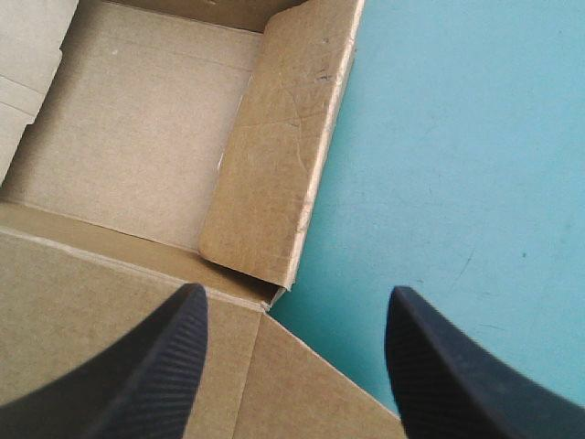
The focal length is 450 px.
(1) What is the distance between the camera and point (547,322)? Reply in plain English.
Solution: The camera is separated from point (547,322) by 11.9 in.
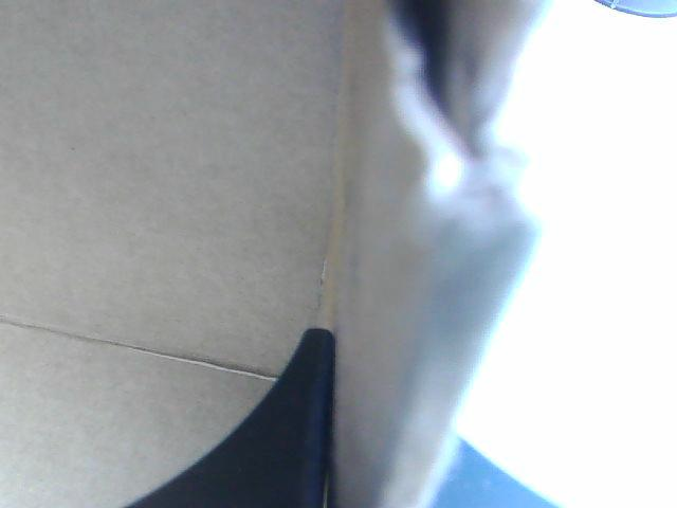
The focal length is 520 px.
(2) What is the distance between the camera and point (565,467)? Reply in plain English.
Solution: The camera is separated from point (565,467) by 8.0 in.
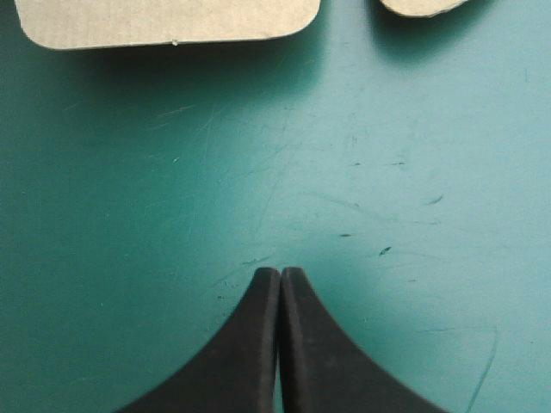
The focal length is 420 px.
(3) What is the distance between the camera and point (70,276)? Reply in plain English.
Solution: The camera is separated from point (70,276) by 8.3 in.
